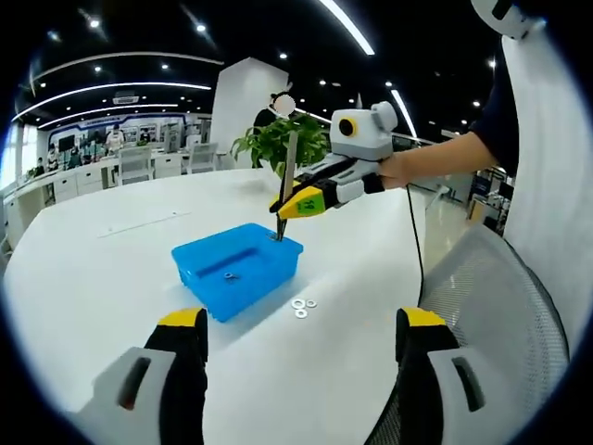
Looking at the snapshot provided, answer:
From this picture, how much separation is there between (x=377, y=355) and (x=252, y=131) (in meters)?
0.88

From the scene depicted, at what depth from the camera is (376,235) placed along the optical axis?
0.51m

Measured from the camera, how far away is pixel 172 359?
52mm

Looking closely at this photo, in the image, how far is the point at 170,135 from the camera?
2538mm

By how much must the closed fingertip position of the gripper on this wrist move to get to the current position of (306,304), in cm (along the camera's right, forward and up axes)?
(0.4, 13.8, -5.3)

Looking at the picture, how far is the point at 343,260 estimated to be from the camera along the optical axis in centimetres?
37.8

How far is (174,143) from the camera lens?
8.739 ft

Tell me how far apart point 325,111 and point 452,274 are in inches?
213.12

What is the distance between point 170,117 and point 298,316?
6341 millimetres

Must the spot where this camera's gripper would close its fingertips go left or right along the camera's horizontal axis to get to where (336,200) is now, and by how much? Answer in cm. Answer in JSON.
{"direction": "right", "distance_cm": 3.6}

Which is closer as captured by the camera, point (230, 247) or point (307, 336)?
point (307, 336)

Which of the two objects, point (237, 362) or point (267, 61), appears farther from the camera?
point (267, 61)

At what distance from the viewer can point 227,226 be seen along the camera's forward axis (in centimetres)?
44.6

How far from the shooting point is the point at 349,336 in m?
0.20

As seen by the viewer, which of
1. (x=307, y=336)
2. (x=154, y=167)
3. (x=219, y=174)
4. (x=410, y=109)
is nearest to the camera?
(x=307, y=336)

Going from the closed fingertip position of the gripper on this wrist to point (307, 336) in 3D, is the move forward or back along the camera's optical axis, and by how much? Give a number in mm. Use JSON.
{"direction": "forward", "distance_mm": 88}

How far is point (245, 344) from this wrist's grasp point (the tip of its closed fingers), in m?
0.12

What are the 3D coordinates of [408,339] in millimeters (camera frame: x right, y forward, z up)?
(51, 70, -55)

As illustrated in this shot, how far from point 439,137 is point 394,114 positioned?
19.337ft

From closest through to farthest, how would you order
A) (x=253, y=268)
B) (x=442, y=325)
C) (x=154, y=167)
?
1. (x=442, y=325)
2. (x=253, y=268)
3. (x=154, y=167)

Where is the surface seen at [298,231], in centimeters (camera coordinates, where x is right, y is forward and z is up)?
(-0.4, 47.5, -1.8)

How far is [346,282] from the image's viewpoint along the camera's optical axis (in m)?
0.31

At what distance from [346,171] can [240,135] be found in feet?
10.69

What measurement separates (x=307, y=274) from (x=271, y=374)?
18.5 centimetres

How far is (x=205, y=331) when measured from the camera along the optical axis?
0.289 ft

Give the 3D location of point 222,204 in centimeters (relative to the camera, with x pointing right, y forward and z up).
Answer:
(-24.6, 58.6, 6.1)

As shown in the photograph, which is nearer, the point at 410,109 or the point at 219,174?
the point at 219,174
